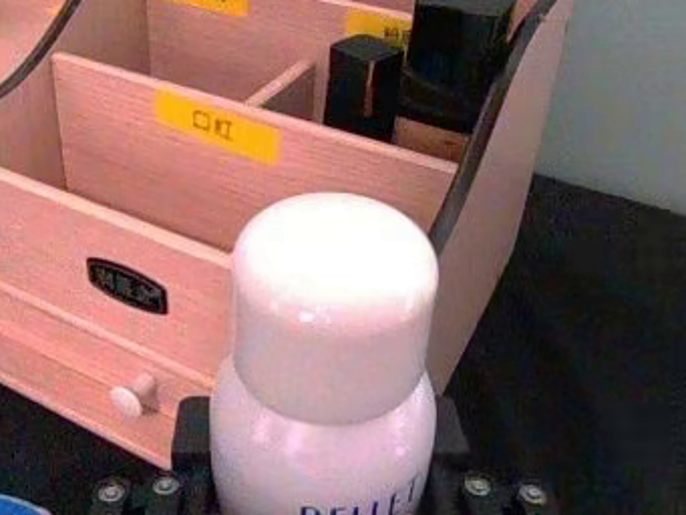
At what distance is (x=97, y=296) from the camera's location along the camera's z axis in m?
0.25

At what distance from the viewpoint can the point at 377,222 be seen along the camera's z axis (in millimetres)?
131

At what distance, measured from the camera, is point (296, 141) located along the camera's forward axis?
0.832 ft

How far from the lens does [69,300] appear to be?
0.846ft

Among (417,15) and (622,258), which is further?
(622,258)

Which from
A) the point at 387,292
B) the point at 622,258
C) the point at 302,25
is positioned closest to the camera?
the point at 387,292

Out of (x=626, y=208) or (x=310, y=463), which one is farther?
(x=626, y=208)

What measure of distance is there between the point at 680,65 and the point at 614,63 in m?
0.03

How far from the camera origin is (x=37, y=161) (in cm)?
29.5

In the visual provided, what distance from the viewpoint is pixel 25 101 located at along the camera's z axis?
278 mm

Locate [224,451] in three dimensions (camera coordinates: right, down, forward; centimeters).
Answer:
(-2.1, 3.4, 14.1)

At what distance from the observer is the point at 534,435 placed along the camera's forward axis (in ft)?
0.98

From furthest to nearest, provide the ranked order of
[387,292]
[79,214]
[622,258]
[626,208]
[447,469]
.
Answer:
1. [626,208]
2. [622,258]
3. [79,214]
4. [447,469]
5. [387,292]

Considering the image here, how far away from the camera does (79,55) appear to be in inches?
11.65

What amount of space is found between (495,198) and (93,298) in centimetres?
14.0

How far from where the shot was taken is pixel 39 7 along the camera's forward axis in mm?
377

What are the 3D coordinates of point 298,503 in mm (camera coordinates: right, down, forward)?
(-8, 40, 135)

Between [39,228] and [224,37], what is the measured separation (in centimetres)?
12.0

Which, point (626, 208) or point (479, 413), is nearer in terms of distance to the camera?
point (479, 413)

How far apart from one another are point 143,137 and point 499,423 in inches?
6.56

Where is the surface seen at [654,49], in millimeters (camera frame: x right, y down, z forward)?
(155, -104, 397)

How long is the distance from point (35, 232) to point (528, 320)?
20.6 cm

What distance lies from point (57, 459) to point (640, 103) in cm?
32.6
